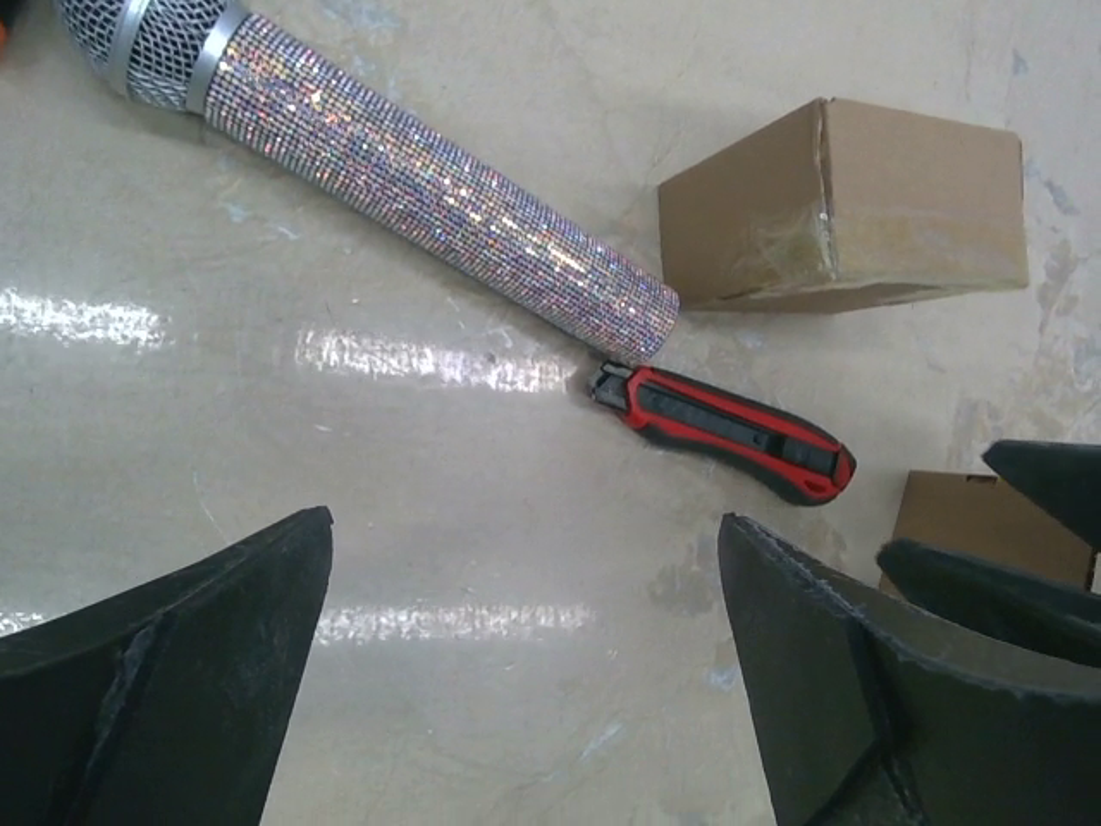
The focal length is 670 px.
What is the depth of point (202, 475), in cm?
23.7
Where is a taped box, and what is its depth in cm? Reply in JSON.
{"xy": [854, 205], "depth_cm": 23.2}
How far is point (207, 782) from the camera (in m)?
0.095
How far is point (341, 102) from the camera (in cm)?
21.9
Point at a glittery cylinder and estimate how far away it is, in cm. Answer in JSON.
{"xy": [277, 95], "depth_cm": 21.0}
